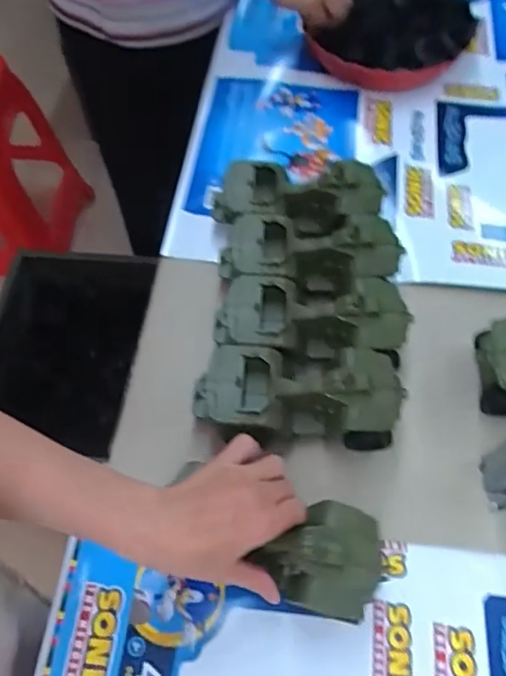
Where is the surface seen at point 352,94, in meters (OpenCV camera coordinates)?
(0.140, -0.341, 0.770)

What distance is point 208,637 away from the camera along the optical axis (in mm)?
458

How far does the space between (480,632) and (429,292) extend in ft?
1.092

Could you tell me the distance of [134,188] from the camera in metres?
1.839

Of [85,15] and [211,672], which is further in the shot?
[85,15]

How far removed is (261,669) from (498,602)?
0.673 ft

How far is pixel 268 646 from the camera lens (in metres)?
0.456

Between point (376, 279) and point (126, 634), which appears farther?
point (376, 279)

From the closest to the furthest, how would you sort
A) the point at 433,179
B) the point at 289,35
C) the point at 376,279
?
the point at 376,279 → the point at 433,179 → the point at 289,35

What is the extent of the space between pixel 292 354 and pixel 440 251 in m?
0.218

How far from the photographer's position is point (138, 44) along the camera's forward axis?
795 millimetres

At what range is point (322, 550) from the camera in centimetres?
41.2

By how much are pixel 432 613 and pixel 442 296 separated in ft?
1.045

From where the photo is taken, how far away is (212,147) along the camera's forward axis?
2.407 feet

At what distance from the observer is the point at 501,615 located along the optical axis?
1.506 ft

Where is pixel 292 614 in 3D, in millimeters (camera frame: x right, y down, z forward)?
(33, 230, 466)

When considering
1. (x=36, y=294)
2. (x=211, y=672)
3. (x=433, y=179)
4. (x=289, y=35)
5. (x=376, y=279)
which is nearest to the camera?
(x=211, y=672)

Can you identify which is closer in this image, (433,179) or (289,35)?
(433,179)

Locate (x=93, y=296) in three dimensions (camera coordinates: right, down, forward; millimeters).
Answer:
(-337, -87, 1181)

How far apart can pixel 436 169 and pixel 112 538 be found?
592 mm

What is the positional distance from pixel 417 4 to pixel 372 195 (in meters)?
0.338

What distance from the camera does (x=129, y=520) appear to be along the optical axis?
1.175 ft

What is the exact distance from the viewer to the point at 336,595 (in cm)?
41.3
